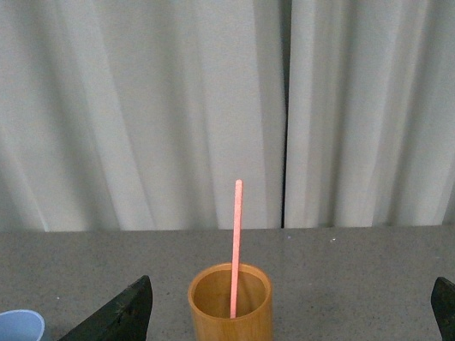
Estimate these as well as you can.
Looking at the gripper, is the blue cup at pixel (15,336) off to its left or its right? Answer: left
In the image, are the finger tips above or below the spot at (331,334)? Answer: Above
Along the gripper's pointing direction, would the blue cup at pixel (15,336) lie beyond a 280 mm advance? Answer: No
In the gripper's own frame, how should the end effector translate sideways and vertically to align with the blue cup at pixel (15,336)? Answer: Left: 248 mm, down: 206 mm
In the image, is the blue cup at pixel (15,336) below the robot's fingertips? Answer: Yes
